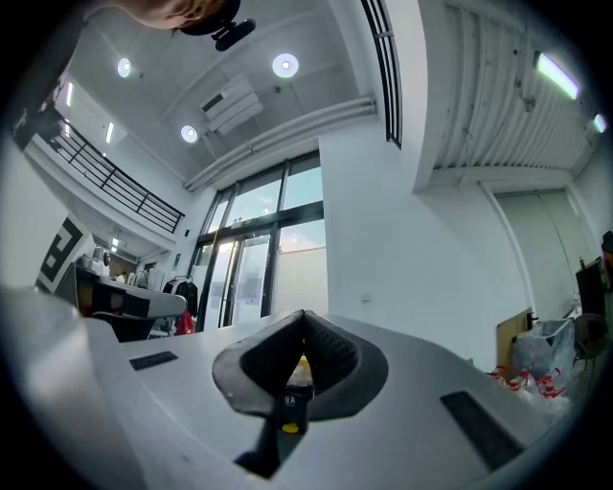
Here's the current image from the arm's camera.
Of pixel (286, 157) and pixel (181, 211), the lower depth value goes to pixel (286, 157).
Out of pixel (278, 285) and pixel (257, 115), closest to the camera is pixel (278, 285).
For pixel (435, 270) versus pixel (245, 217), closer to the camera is pixel (435, 270).
